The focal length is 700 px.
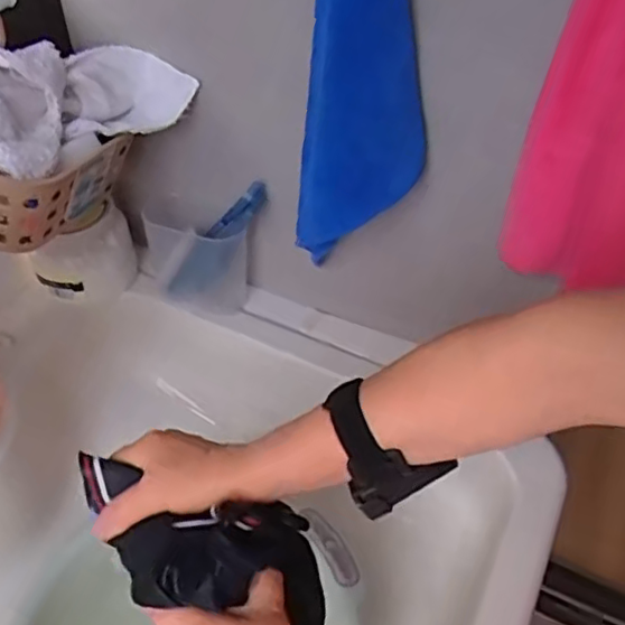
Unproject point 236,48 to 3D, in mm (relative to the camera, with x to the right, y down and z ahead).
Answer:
(-66, -229, 597)

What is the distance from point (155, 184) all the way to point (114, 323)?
0.578ft

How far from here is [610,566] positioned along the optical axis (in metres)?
1.364

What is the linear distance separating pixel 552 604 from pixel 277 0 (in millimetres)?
1213

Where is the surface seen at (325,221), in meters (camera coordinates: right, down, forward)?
(0.011, -0.082, 0.630)

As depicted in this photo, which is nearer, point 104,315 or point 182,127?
point 182,127

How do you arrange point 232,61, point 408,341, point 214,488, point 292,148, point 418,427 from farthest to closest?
1. point 408,341
2. point 292,148
3. point 232,61
4. point 214,488
5. point 418,427

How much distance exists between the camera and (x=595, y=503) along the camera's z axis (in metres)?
1.332

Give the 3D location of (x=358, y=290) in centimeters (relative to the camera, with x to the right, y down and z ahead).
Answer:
(5.0, -2.4, 77.4)

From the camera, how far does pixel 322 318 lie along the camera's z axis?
79.4 cm

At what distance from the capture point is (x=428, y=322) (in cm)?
77.9

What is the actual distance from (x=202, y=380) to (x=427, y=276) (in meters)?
0.296

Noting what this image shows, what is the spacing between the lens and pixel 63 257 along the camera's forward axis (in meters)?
0.768

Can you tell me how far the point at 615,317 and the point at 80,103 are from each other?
0.519m

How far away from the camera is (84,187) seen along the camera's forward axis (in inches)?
26.46

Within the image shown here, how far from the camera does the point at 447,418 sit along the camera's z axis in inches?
15.88

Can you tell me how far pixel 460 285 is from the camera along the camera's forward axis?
29.00 inches

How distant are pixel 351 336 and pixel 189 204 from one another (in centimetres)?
23.1

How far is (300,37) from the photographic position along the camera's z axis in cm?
55.8

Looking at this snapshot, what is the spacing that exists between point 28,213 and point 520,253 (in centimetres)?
43.0

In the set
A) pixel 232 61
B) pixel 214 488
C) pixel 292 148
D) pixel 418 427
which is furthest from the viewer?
pixel 292 148

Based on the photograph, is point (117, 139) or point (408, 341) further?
point (408, 341)

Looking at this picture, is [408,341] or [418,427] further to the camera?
[408,341]
